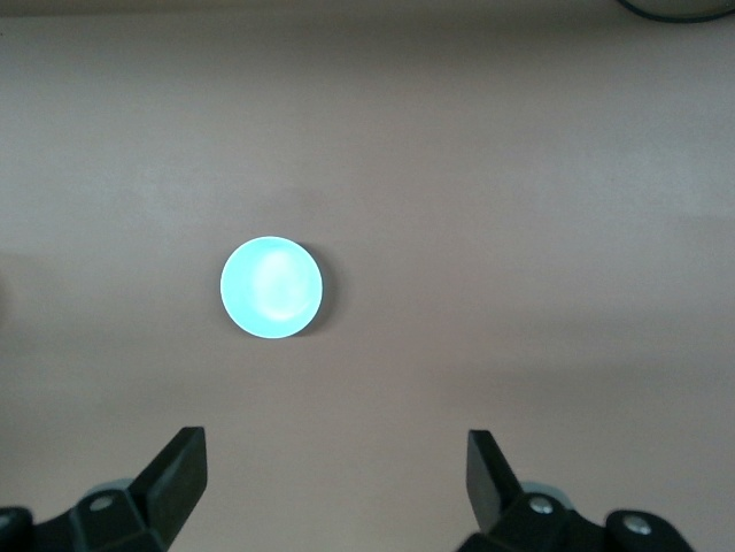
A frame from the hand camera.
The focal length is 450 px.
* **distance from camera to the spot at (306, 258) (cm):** 53
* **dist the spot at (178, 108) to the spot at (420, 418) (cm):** 49
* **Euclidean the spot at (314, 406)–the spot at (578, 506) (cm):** 37
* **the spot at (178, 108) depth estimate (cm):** 55
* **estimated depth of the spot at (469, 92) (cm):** 53
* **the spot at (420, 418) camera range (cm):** 57
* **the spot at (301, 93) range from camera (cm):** 54
